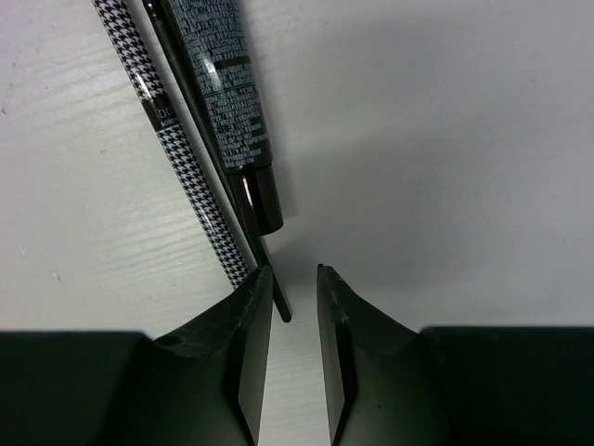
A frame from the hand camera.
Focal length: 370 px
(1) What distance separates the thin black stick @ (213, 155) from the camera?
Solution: 13.3 centimetres.
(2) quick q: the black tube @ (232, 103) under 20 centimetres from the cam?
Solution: Yes.
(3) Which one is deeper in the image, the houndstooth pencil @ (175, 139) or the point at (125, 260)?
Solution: The point at (125, 260).
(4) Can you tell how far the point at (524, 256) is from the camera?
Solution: 15.1 centimetres.
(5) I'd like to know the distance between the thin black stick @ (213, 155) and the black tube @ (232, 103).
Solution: 2.5 centimetres.
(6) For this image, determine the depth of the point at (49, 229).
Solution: 14.6 centimetres.
